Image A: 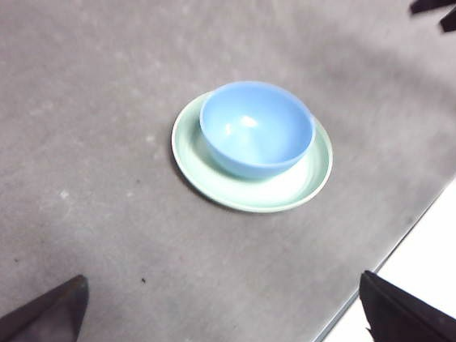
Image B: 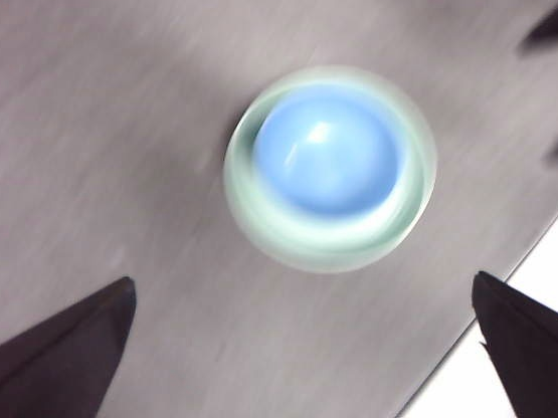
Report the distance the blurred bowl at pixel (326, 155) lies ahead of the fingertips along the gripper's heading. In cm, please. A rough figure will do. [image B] 35 centimeters
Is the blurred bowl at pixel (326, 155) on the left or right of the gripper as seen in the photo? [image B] right
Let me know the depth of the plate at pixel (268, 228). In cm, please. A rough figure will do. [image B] 45 centimeters
